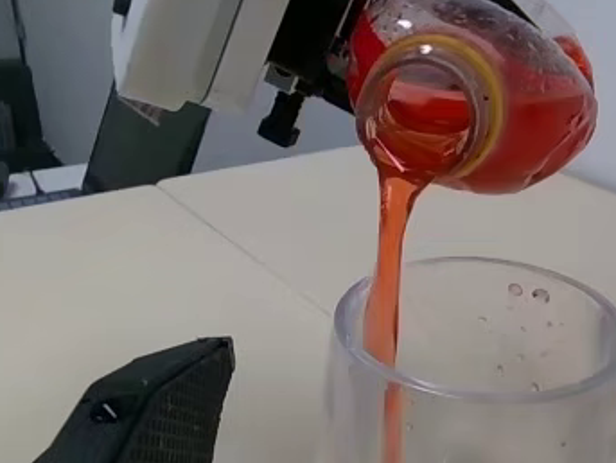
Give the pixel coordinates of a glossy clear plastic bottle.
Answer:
(487, 94)

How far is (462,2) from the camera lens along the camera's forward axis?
16.2 cm

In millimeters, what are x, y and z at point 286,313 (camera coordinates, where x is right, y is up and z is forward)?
(-13, -57, 494)

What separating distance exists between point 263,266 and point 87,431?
0.49 meters

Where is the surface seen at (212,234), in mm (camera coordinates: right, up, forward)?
(-79, -4, 625)

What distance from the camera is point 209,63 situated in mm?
162

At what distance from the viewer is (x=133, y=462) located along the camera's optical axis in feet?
0.23

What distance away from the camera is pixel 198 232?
0.63 m

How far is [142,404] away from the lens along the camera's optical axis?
2.98 inches

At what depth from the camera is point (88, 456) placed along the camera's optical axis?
2.67 inches

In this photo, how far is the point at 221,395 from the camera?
100 mm

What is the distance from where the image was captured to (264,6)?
0.517 ft

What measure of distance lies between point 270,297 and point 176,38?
372 mm
